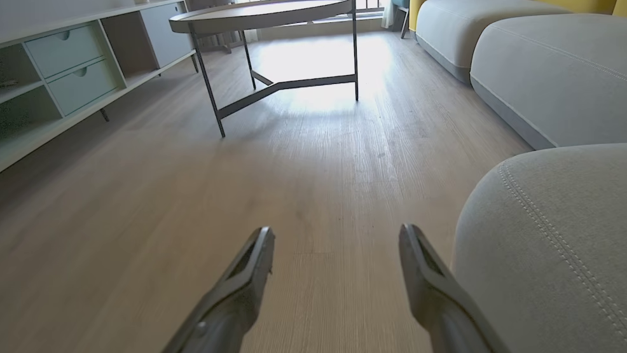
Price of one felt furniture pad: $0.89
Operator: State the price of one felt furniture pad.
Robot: One felt furniture pad costs $0.89.
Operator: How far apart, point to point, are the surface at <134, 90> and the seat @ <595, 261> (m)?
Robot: About 2.584m.
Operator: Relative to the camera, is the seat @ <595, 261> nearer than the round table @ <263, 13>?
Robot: Yes.
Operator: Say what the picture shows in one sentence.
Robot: It shows a living room seen from near the floor, with a gripper's two fingers in front, a table ahead, a cabinet on the left and grey upholstered seating on the right.
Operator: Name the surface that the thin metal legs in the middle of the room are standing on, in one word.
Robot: Floor
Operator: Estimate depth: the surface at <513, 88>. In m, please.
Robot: About 1.030m.
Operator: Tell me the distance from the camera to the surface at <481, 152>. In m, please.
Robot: About 1.022m.
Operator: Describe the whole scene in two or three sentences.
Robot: The view is from low down in a bright living room with a wood-look floor. A table with thin dark legs stands ahead, with a long low cabinet on the left and light grey upholstered seating on the right. Two dark gripper fingers reach in from the bottom edge, and daylight comes in from the far end.
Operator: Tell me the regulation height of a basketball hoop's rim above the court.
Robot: A regulation basketball rim is 10 feet (about 3.05 metres) above the court.
